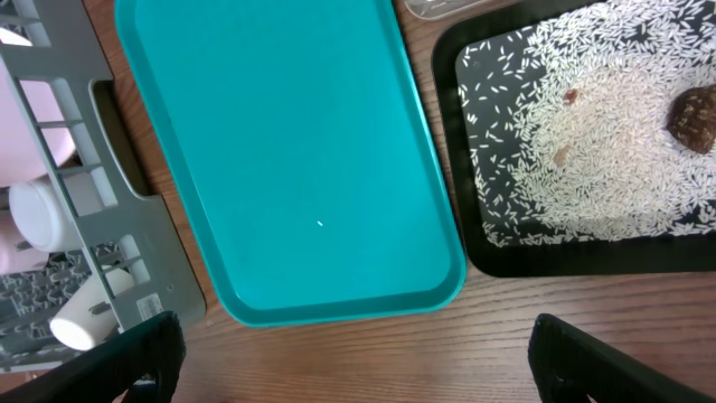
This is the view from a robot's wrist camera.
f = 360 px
Tell me the sideways distance I'd have to cover to line up with the black tray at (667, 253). (in centimeters) Right 21.9 cm.
fingertips to the black tray, forward component along the gripper's axis only, in centimeters? Around 14.5 cm.
